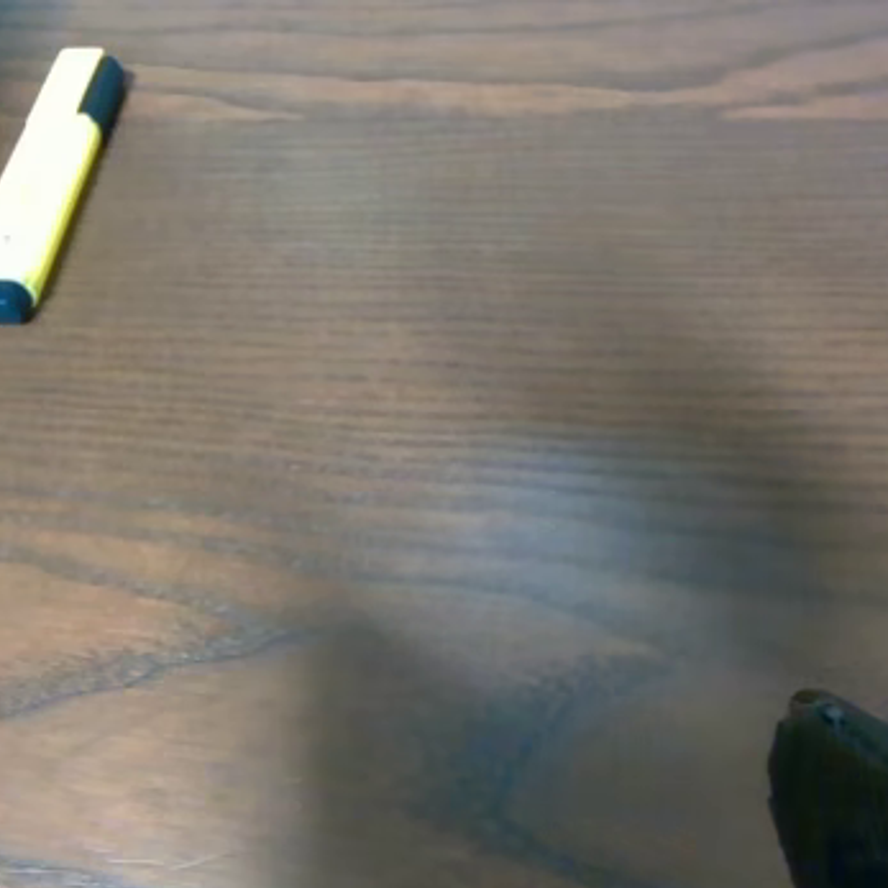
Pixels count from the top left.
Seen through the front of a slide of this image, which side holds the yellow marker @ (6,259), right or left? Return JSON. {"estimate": "left"}
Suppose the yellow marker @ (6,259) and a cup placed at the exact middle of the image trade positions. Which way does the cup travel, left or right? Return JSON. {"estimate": "left"}
